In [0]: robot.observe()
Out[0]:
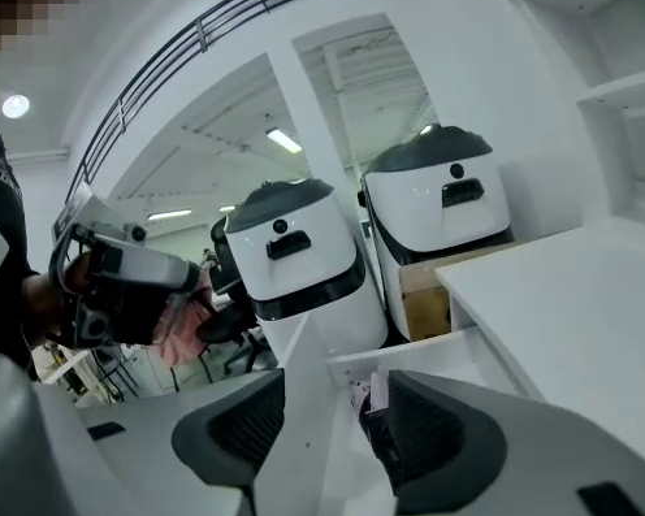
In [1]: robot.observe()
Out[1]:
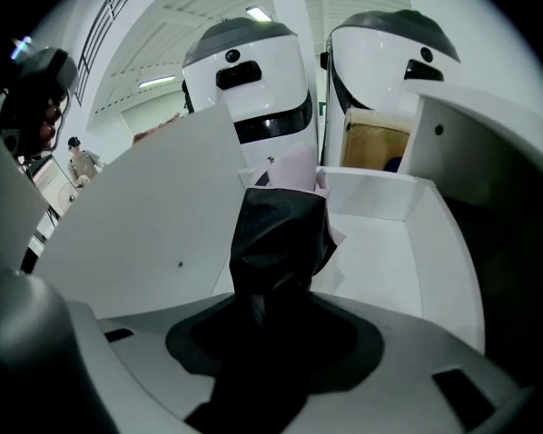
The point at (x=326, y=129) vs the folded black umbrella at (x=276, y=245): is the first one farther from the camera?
yes
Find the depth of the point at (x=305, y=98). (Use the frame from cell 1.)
Roughly 47 cm.
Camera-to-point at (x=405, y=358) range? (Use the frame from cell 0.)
Its depth is about 33 cm.
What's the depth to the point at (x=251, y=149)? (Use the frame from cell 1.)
It's 61 cm away.
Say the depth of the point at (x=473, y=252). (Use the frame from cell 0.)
About 48 cm.
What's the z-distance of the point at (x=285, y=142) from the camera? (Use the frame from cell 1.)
That's 59 cm.
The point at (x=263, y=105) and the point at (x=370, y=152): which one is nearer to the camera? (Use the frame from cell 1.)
The point at (x=370, y=152) is nearer the lens.
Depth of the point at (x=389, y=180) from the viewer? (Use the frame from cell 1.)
The point at (x=389, y=180) sits about 16 cm away.
